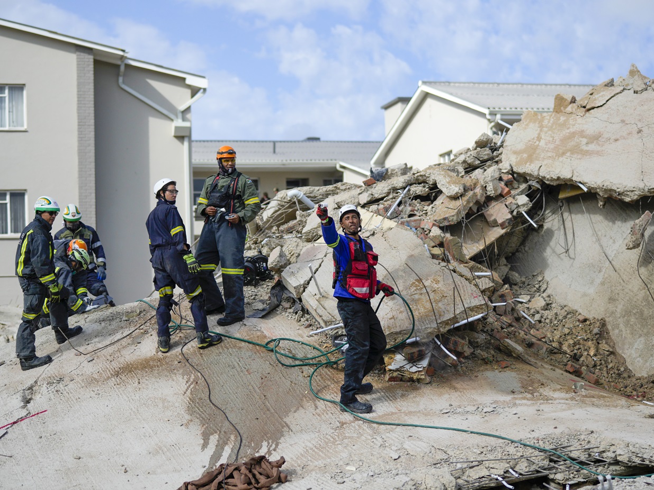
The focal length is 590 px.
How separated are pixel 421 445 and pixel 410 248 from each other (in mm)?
2917

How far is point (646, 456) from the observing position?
14.7 ft

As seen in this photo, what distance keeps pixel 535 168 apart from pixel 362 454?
514cm

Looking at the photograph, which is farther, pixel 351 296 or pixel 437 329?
pixel 437 329

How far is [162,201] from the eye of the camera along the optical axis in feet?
22.1

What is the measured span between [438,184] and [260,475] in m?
5.24

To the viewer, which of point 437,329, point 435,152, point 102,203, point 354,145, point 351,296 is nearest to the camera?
point 351,296

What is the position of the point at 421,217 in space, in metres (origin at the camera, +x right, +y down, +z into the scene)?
(1.34, -0.39, 8.39)

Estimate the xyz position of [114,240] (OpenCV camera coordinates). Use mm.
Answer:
(-5261, -111, 14648)

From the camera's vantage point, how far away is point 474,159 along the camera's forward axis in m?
9.17

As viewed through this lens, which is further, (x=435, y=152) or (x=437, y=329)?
(x=435, y=152)

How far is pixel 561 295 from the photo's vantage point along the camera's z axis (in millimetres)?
8166

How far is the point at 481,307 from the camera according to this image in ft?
22.2

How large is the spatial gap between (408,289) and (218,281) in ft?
11.7

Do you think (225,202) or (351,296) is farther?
(225,202)

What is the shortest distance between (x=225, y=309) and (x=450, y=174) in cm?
380

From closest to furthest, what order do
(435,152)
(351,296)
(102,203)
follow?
1. (351,296)
2. (102,203)
3. (435,152)

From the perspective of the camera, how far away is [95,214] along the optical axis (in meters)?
14.2

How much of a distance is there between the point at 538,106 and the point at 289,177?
11.8 m

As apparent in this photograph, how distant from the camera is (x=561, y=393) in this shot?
6183 mm

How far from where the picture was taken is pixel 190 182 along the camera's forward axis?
1504 cm

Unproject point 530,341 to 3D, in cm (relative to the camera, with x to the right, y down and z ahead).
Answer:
(257, 121, 747)

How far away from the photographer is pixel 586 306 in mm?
7811
